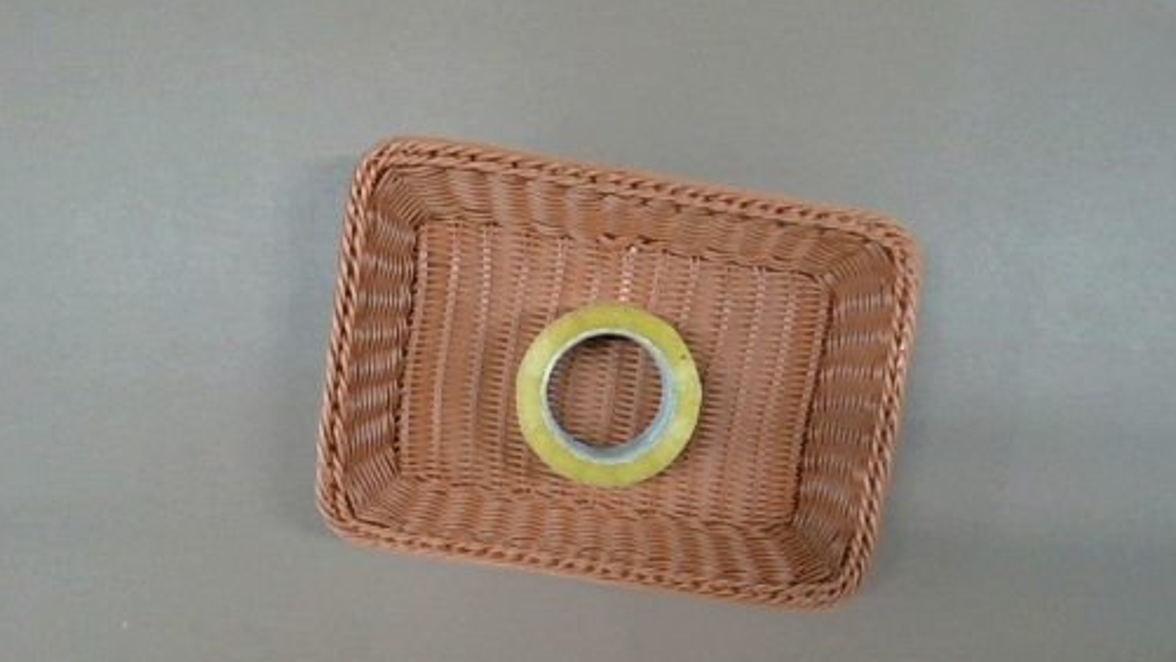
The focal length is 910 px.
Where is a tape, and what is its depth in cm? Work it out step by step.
Pixel: (632, 461)
Opposite edges: (517, 394), (700, 394)
Size in pixels = 700 − 517 = 183 px
Real size ≈ 11.3 cm
Distance from the camera = focal length × real size ÷ size in pixels = 910 × 11.3 ÷ 183 = 56.2 cm
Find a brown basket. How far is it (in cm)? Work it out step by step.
Pixel: (475, 242)
Opposite edges: (332, 330), (898, 416)
Size in pixels = √((898 − 332)² + (416 − 330)²) = 572 px
Real size ≈ 34.2 cm
Distance from the camera = focal length × real size ÷ size in pixels = 910 × 34.2 ÷ 572 = 54.4 cm
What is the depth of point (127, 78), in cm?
56.9
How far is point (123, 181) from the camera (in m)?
0.576
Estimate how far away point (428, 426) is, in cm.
60.3
